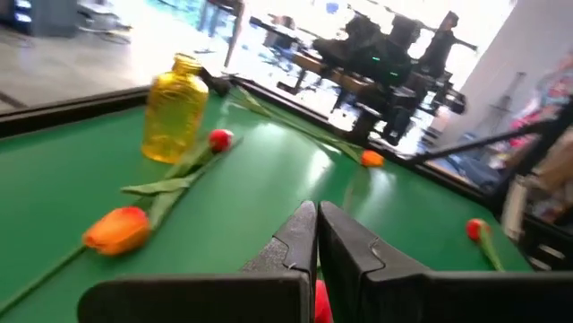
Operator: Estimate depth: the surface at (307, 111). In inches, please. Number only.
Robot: 30.1
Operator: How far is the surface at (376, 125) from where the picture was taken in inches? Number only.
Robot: 28.0
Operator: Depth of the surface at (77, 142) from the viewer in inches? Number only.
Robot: 13.2
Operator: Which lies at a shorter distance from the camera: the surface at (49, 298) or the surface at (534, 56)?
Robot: surface at (49, 298)
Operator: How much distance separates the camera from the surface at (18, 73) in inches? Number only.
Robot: 78.4
